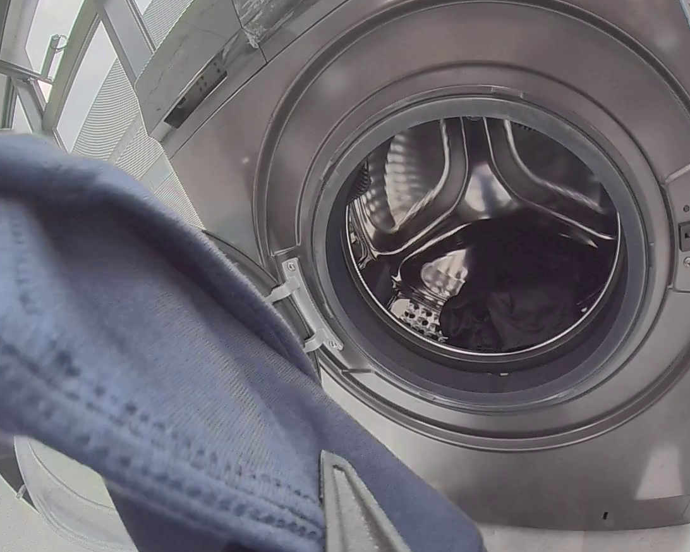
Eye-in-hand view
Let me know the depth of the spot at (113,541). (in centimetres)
25.8
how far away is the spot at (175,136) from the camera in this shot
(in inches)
14.0
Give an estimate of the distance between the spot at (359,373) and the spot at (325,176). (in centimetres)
25.6
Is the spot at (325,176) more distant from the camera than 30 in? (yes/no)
no
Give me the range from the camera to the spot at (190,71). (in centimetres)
28.7
